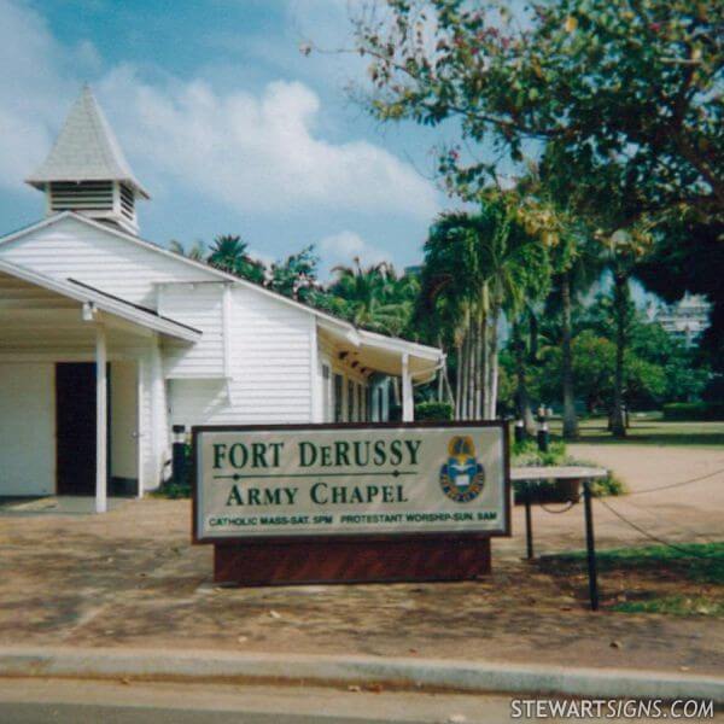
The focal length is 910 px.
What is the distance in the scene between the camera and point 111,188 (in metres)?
18.9

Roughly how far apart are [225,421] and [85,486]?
2.81 metres

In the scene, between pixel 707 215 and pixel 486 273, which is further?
pixel 486 273

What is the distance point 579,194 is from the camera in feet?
30.3

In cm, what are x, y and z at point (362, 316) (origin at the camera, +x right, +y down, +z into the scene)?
(4, -286, 5731)

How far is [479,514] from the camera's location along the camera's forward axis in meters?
8.35

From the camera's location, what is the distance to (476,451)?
847cm

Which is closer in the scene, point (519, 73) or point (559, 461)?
point (519, 73)

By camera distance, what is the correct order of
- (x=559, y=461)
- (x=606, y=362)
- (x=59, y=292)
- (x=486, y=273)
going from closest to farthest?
(x=59, y=292)
(x=559, y=461)
(x=486, y=273)
(x=606, y=362)

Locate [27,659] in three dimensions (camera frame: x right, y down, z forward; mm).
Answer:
(-2238, 1988, 6066)

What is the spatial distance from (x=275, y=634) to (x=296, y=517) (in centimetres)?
174

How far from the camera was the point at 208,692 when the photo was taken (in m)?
5.70

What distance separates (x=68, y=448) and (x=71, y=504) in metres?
1.92

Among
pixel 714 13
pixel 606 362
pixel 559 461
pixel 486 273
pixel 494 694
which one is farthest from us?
pixel 606 362

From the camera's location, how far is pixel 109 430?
664 inches

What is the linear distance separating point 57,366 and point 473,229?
59.2 feet

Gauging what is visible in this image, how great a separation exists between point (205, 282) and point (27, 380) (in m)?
3.72

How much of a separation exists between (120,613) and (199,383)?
10.2 metres

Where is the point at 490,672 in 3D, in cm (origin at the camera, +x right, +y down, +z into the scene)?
(79, 192, 561)

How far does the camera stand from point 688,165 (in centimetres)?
905

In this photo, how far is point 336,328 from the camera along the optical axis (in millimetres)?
17500

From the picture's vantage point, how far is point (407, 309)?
5784 cm

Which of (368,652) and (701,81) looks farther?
(701,81)
